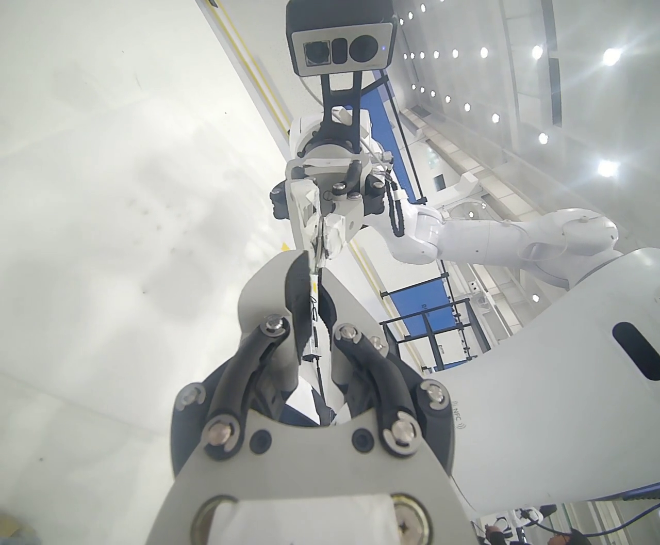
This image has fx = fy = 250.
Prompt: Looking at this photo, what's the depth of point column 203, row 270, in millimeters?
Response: about 276 millimeters

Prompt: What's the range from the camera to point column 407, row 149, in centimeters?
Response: about 276.7 centimeters

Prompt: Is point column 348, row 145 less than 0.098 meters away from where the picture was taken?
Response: no

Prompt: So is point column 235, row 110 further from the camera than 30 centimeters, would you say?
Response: yes

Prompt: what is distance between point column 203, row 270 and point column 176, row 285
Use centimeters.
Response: about 4.2 centimeters

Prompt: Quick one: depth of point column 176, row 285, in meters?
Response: about 0.237 meters

